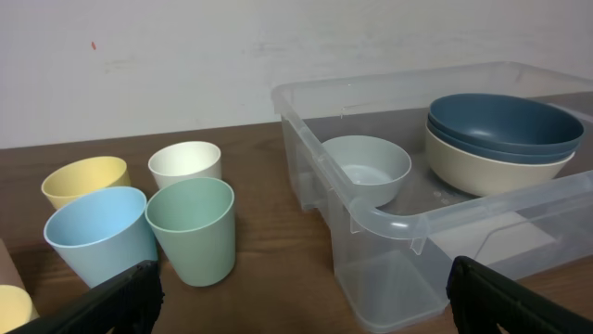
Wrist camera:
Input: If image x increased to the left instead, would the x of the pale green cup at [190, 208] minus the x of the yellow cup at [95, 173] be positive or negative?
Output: negative
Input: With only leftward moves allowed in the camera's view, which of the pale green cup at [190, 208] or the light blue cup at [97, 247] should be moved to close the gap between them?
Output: the pale green cup
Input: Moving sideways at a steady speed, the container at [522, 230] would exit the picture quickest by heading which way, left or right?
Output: right
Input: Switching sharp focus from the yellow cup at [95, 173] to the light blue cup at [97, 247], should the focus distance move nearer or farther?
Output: nearer
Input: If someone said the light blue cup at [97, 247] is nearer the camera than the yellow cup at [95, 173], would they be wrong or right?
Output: right
